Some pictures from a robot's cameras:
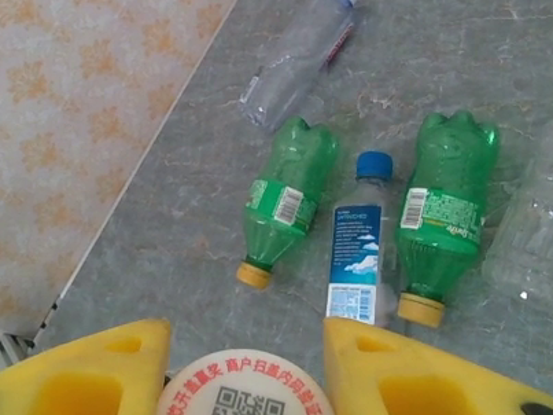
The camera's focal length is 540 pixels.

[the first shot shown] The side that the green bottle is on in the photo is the right.
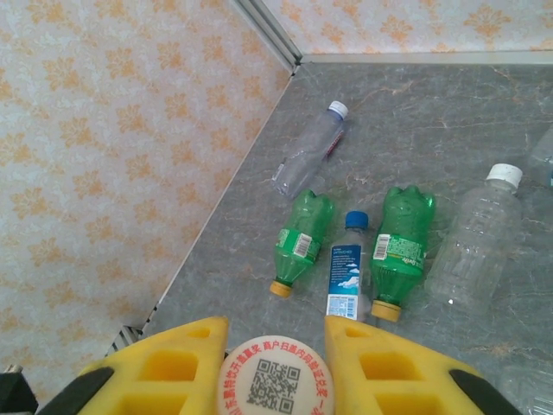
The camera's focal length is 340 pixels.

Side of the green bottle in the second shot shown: right.
